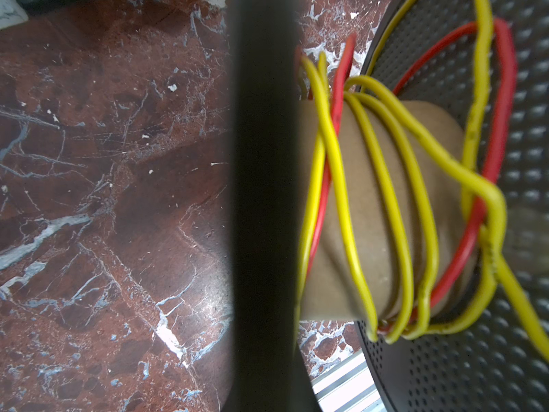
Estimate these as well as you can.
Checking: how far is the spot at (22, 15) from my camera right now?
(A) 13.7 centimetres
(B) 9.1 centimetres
A
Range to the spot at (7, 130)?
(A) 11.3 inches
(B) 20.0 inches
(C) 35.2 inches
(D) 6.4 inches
D
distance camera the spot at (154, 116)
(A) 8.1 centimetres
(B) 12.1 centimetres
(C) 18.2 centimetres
C
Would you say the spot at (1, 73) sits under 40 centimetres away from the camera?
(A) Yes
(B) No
A
